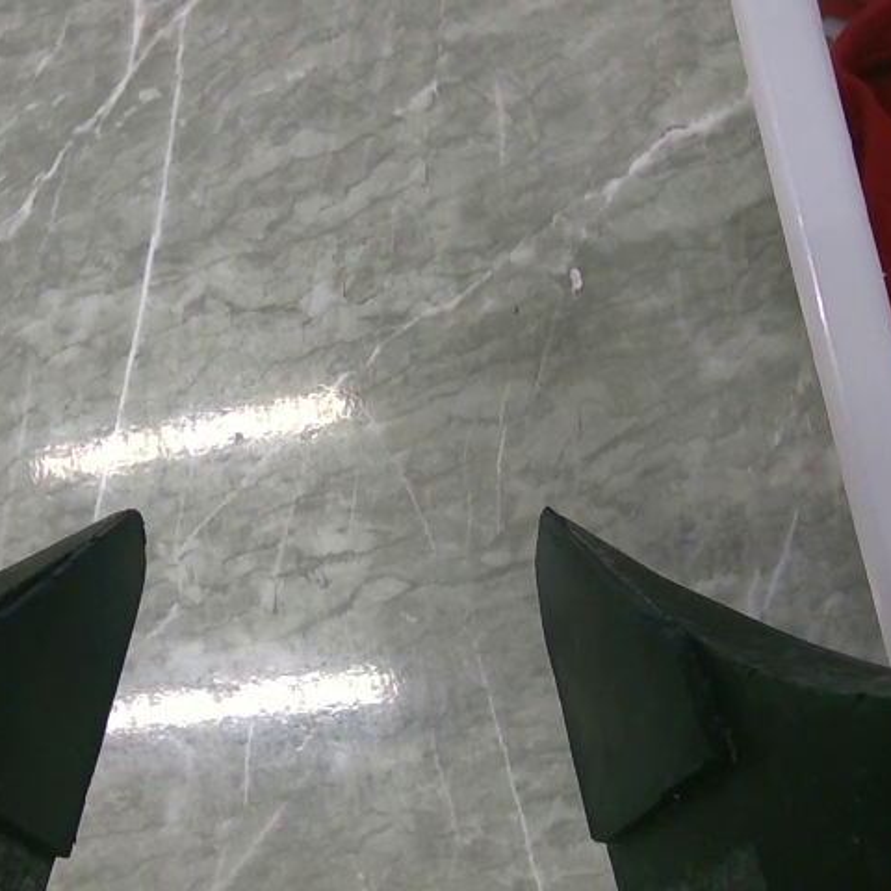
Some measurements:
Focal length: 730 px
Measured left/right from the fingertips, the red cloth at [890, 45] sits 14.6 cm to the right.
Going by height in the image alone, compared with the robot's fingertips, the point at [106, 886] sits lower.
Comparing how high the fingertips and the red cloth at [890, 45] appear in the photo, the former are lower.
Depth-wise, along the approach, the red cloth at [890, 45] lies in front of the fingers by 12.6 cm.
